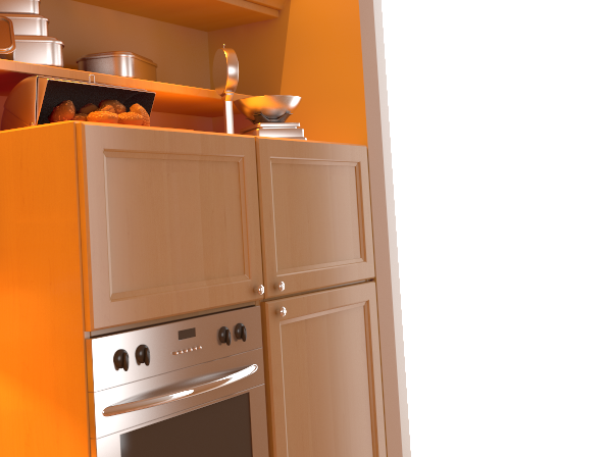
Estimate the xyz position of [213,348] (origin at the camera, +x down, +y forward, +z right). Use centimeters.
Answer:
(27, 211, -21)

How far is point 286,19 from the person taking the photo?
9.64 ft

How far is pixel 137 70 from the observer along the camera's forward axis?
2460 mm

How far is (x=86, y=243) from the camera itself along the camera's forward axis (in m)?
1.79

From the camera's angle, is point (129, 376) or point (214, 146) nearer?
point (129, 376)

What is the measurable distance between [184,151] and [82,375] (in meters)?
0.55

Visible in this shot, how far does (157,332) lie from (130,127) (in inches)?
17.3

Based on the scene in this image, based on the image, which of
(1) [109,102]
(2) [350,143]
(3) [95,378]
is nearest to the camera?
(3) [95,378]

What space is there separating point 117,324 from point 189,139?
0.46m

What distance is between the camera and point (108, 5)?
8.74ft

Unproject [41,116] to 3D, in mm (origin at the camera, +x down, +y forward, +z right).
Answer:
(-260, 2102, -613)

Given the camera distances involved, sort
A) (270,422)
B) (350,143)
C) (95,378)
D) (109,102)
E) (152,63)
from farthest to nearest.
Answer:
(350,143), (152,63), (270,422), (109,102), (95,378)

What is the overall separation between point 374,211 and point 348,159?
218 millimetres

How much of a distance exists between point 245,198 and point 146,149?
14.6 inches

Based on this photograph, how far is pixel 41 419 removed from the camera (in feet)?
6.13

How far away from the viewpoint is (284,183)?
7.89ft

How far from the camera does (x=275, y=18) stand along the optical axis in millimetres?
2959

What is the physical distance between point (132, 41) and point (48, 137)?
1036 millimetres

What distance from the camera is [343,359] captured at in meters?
2.63

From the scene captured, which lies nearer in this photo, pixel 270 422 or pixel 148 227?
pixel 148 227

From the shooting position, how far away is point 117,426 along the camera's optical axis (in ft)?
6.05

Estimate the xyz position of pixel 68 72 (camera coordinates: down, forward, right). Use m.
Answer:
(-0.37, 2.16, -0.57)

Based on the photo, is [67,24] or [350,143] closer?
[67,24]
